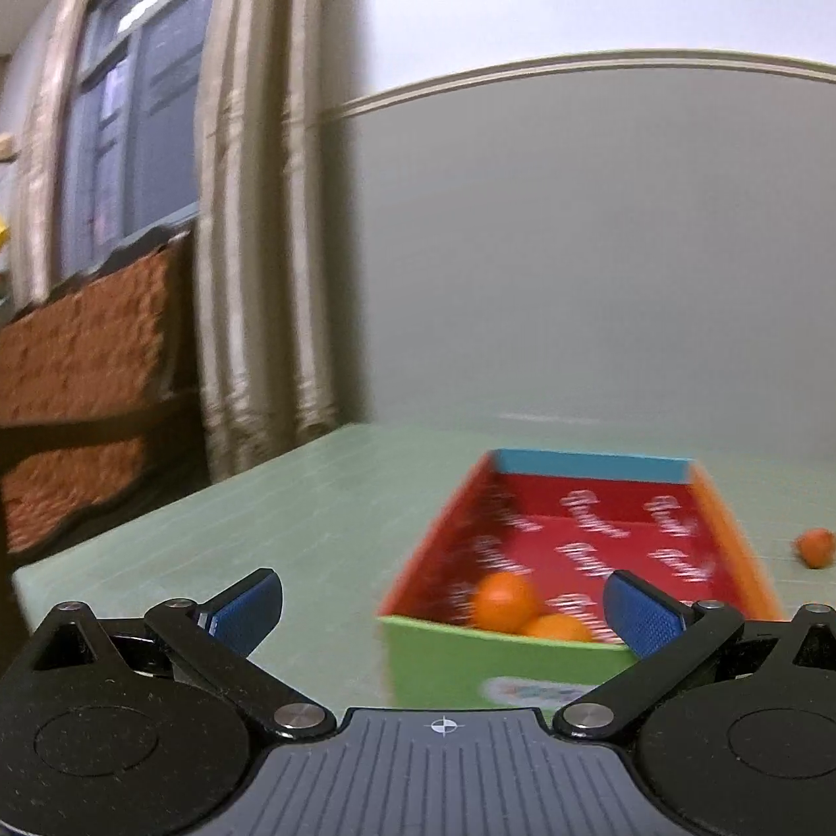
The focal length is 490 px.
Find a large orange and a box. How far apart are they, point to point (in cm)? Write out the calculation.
Large orange: pixel (504, 602), depth ~ 23.3 cm
Box: pixel (560, 518), depth ~ 39.8 cm
Offset in the image plane ~ 6.9 cm
Depth offset = 39.8 - 23.3 = 16.5 cm
Distance = sqrt(offset in the image plane**2 + depth offset**2) = sqrt(6.9**2 + 16.5**2) = 17.9 cm
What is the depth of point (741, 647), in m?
0.079
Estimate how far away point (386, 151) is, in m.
0.676
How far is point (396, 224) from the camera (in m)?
0.705
